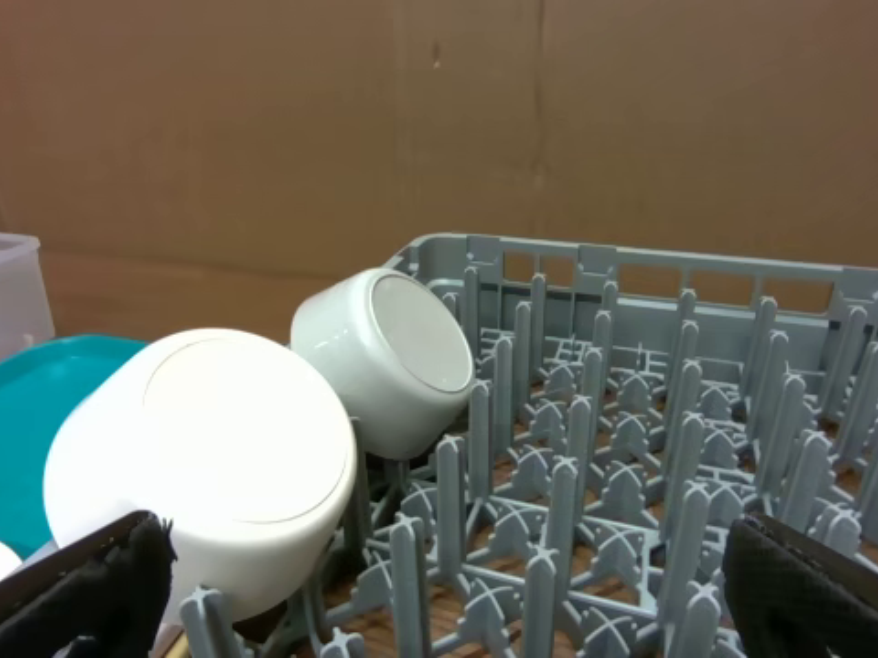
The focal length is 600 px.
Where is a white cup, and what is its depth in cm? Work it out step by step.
Pixel: (205, 441)
Edges: (95, 391), (320, 552)
Size in the image = √((320 - 95)² + (552 - 391)²) = 277 px
Real size ≈ 10.3 cm
Depth = focal length × real size / size in the image = 600 × 10.3 / 277 = 22.3 cm
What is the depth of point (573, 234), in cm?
59.8
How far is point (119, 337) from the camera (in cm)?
58.0
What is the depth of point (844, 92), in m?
0.478
